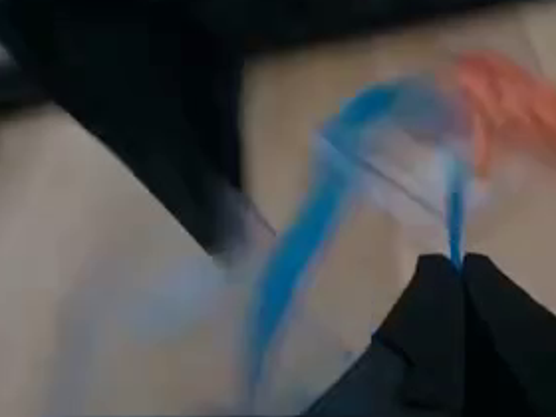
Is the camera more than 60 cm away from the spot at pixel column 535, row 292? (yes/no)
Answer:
No
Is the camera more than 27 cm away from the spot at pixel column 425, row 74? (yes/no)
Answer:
Yes
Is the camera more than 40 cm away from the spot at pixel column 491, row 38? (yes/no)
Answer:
Yes
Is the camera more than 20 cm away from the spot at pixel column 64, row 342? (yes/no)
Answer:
Yes
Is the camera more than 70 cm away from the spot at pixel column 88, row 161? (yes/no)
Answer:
No
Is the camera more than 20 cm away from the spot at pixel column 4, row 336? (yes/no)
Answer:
Yes
